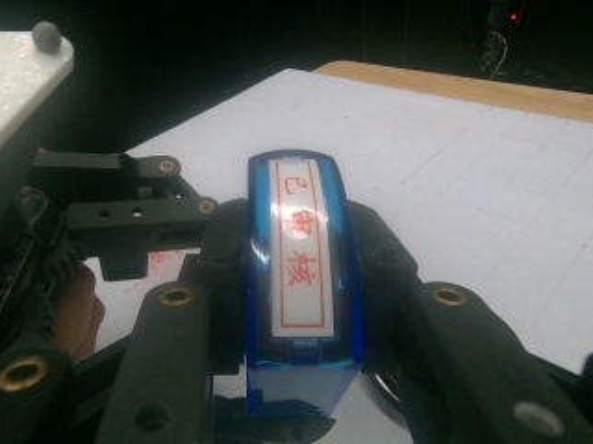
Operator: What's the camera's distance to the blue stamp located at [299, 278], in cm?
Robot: about 8.0 cm
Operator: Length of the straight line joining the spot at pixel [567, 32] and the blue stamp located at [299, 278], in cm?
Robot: about 188.6 cm
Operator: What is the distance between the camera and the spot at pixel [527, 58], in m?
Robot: about 1.702 m
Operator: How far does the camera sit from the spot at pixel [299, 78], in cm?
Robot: about 51.9 cm
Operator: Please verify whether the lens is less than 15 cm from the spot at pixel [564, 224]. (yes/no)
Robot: no
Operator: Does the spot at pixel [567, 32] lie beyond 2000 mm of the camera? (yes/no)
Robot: no
